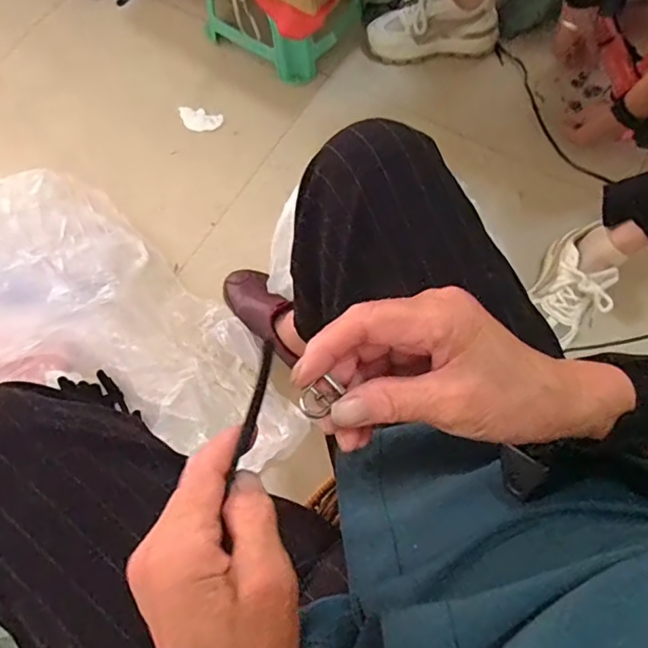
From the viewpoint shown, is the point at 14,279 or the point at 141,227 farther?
the point at 141,227

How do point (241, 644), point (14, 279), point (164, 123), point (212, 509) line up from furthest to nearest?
point (164, 123), point (14, 279), point (212, 509), point (241, 644)

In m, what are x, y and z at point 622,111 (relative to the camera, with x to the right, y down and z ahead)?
(0.484, -0.345, 0.847)

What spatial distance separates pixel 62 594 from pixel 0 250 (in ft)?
2.04

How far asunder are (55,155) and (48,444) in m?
0.78

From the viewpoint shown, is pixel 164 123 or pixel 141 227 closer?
pixel 141 227

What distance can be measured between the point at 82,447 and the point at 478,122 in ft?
3.01

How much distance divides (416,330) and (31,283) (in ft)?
2.27

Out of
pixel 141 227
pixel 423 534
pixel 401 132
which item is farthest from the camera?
pixel 141 227

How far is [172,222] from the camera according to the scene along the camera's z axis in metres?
0.92

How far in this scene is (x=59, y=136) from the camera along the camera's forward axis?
3.240 feet

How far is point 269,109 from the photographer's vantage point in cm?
100.0

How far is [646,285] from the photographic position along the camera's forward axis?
0.83 meters

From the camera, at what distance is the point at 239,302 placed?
0.82 meters

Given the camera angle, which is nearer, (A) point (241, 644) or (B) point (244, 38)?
(A) point (241, 644)

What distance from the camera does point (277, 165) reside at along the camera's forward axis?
95.9cm

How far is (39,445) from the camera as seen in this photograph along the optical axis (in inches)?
14.48

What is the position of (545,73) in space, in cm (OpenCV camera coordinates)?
(44.2, -50.0, 104.5)

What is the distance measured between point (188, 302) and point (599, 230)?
2.080ft

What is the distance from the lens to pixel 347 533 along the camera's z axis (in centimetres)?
32.6

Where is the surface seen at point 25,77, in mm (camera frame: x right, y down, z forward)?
(-594, -492, 1041)

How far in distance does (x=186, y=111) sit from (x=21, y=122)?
1.033 ft

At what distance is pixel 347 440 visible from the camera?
9.81 inches
